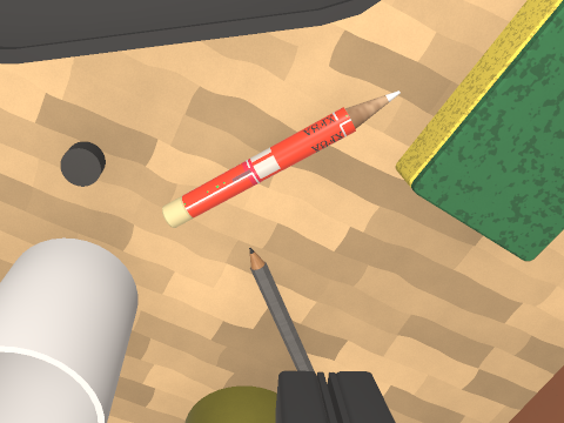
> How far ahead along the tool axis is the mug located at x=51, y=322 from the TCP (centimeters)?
About 10.4 centimeters.
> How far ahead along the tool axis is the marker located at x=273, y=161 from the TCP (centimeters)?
About 16.2 centimeters.
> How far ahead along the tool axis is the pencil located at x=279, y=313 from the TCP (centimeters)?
About 16.5 centimeters.
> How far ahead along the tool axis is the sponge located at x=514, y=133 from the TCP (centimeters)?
About 14.0 centimeters.
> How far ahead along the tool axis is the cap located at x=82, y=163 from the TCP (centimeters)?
About 16.6 centimeters.
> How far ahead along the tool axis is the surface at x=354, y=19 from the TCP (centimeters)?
About 17.4 centimeters.
